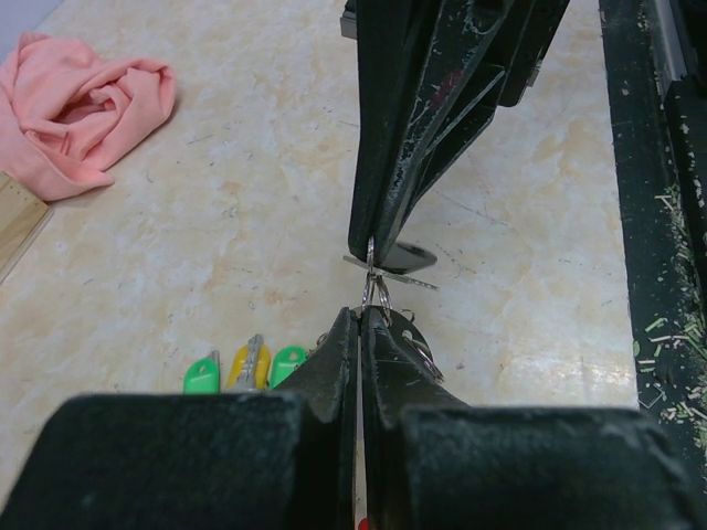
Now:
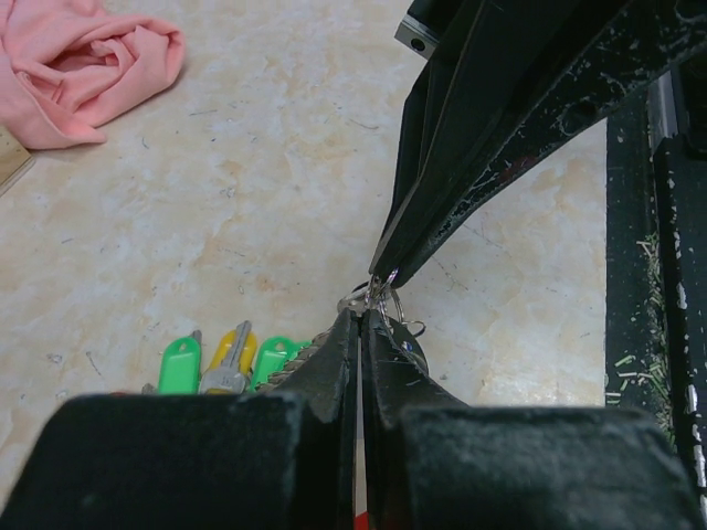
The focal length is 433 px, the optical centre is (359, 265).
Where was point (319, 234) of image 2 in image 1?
[321, 239]
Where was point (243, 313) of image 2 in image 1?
[255, 328]
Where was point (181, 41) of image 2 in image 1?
[171, 75]
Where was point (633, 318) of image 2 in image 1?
[660, 278]
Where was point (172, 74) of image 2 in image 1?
[167, 108]
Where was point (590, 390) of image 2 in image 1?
[618, 360]
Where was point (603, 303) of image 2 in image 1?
[623, 266]
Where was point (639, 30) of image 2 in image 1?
moved
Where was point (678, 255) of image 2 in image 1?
[701, 204]
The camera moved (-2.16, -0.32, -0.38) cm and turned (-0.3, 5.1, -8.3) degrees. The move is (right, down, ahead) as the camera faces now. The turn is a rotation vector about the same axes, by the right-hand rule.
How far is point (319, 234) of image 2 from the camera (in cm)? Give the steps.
Match in image 1: (321, 239)
Lens distortion: small
With the camera's turn undone = (321, 239) rotated by (0.3, -5.1, 8.3) degrees = (286, 228)
Disparity in x = 286 − 319 = -33 px
Pixels from centre = 286 − 359 = -73 px
Depth = (focal length × move right − pixels from centre × move ahead) ÷ disparity = (433 × (-2.16) − (-73) × (-0.38)) ÷ (-33) = (-935.28 − 27.74) ÷ (-33) = -963.02 ÷ (-33) = 29.2 cm
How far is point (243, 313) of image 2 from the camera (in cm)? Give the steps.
Match in image 1: (255, 328)
Lens distortion: small
With the camera's turn undone = (255, 328) rotated by (0.3, -5.1, 8.3) degrees = (205, 308)
Disparity in x = 205 − 243 = -38 px
Pixels from centre = 205 − 359 = -154 px
Depth = (focal length × move right − pixels from centre × move ahead) ÷ disparity = (433 × (-2.16) − (-154) × (-0.38)) ÷ (-38) = (-935.28 − 58.52) ÷ (-38) = -993.8 ÷ (-38) = 26.2 cm
